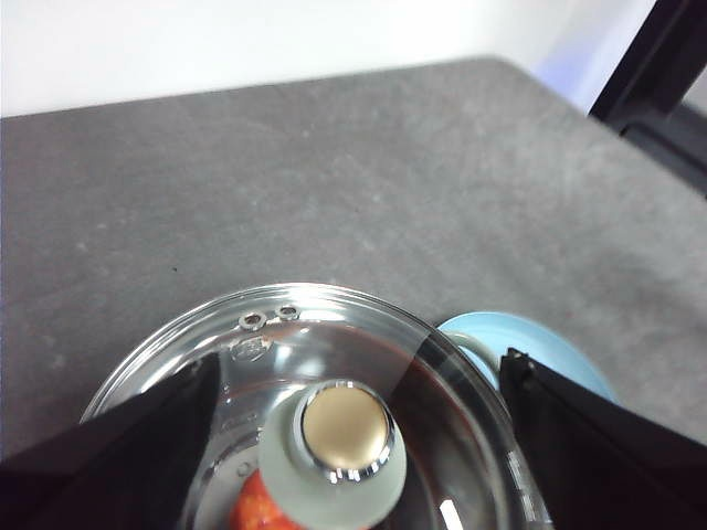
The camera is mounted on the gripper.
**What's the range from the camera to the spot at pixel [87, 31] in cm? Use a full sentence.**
The distance between the lens and the spot at pixel [87, 31] is 56.8 cm.

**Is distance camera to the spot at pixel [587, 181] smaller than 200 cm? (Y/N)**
Y

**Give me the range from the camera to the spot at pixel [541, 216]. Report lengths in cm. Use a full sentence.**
The distance from the camera to the spot at pixel [541, 216] comes out to 70.3 cm.

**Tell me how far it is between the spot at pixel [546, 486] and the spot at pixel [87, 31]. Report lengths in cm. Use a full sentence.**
Measured in 3D, the distance from the spot at pixel [546, 486] to the spot at pixel [87, 31] is 65.6 cm.

